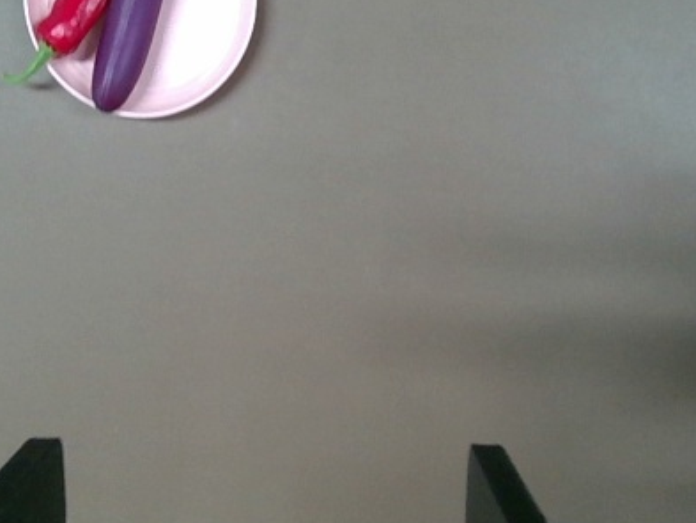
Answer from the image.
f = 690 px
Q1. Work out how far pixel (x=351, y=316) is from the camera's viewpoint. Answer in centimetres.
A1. I'd estimate 63.9 cm.

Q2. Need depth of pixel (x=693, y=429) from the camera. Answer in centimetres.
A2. 67.2 cm.

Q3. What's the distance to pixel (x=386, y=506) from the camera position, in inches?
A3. Somewhere near 26.6 in.

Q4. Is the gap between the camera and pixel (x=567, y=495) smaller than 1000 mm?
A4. yes

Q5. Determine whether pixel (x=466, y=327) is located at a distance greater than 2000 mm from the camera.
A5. no

